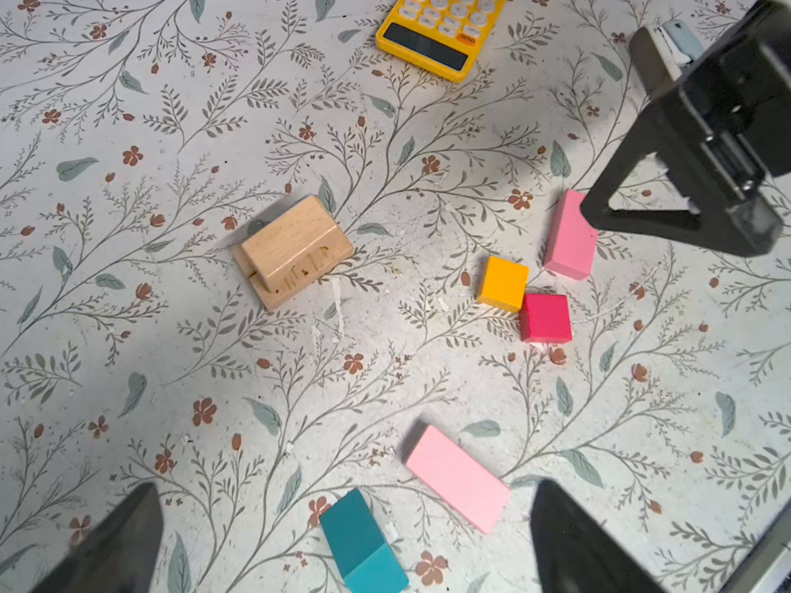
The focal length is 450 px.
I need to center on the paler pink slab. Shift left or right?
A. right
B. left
A.
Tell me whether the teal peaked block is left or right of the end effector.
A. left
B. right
B.
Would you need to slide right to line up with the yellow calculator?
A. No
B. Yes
B.
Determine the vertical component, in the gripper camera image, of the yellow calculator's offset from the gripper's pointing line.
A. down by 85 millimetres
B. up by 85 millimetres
B.
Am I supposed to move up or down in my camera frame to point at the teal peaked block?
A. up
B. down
B.
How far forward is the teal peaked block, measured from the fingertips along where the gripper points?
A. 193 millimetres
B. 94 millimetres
B.
